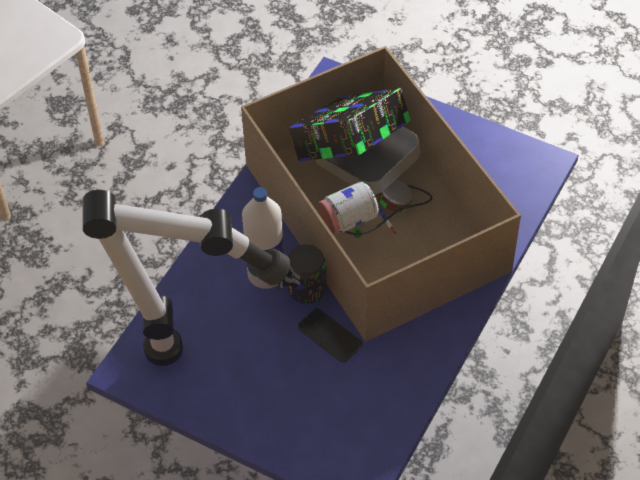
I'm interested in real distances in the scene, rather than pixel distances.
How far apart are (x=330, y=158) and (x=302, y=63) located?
3.822 ft

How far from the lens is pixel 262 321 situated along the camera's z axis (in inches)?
135.41

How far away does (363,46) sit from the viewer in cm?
480.9

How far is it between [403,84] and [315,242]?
48.1 cm

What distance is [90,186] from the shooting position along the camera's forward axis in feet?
14.713

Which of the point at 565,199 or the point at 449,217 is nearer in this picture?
the point at 449,217

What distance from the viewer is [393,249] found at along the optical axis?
3.551 m

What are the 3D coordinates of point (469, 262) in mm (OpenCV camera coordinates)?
(340, 51, 3375)

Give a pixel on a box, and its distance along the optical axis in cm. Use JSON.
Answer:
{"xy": [349, 125], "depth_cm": 342.1}

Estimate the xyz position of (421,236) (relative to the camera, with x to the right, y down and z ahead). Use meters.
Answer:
(0.244, -0.008, 3.573)

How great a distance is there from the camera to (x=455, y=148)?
350.2 centimetres

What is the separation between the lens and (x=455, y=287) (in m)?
3.429

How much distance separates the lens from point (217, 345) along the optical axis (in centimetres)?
340.3

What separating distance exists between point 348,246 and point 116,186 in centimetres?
116.3

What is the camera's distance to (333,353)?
132.90 inches

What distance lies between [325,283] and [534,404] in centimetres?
58.2

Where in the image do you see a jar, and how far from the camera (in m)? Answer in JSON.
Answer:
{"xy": [308, 273], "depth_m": 3.366}

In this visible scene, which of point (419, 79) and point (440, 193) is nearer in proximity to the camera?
point (440, 193)

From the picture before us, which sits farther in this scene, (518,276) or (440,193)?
(518,276)
